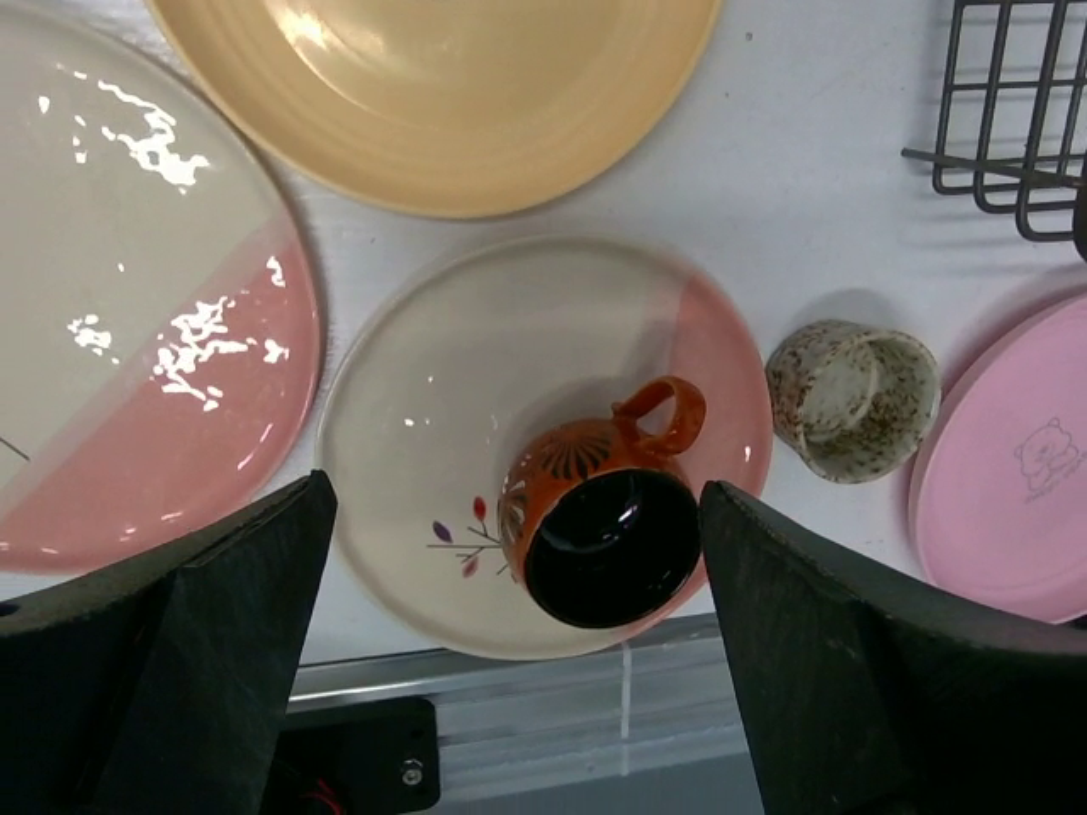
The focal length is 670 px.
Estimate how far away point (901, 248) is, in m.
0.312
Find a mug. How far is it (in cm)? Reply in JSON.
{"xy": [598, 505], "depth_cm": 29.6}
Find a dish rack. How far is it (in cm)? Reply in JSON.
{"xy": [1021, 101], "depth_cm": 29.6}
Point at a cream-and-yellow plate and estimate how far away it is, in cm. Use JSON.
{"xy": [454, 109], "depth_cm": 25.0}
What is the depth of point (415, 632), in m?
0.317
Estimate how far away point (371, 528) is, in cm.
30.1
